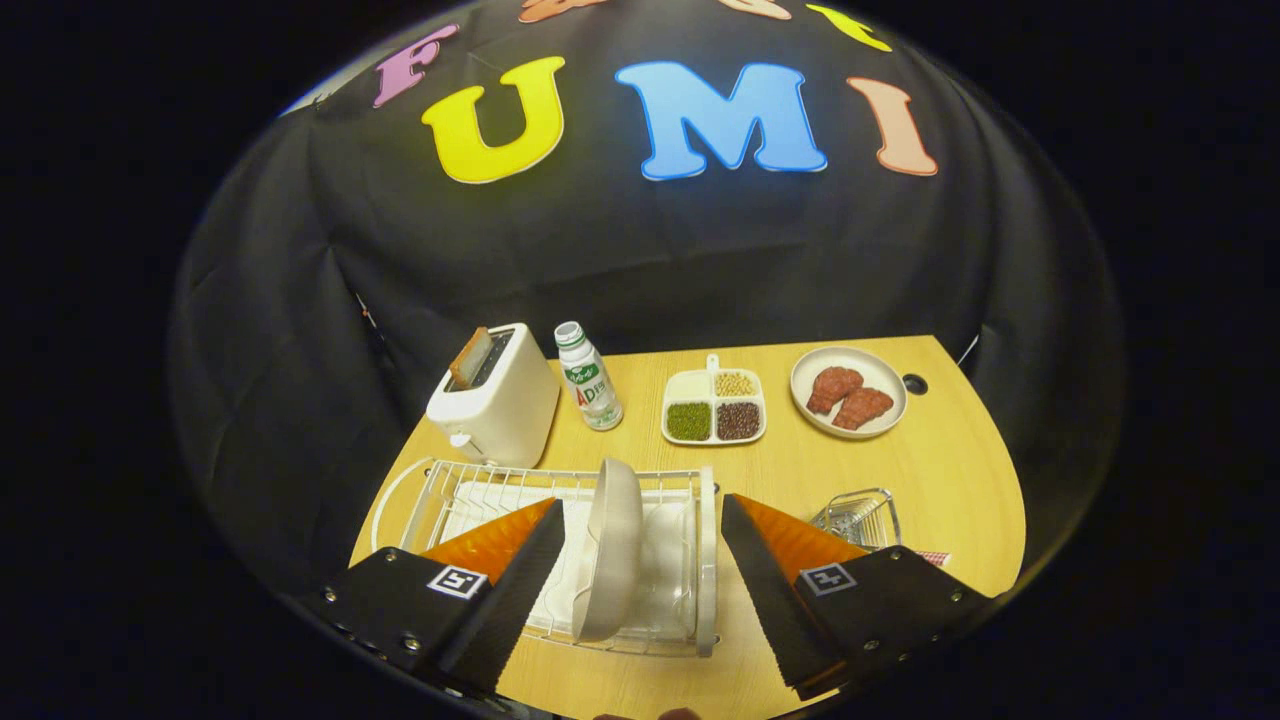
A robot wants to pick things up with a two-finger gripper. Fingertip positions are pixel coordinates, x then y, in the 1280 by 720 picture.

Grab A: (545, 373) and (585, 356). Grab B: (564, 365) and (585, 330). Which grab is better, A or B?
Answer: B

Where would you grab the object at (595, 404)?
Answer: [[547, 349], [604, 347]]

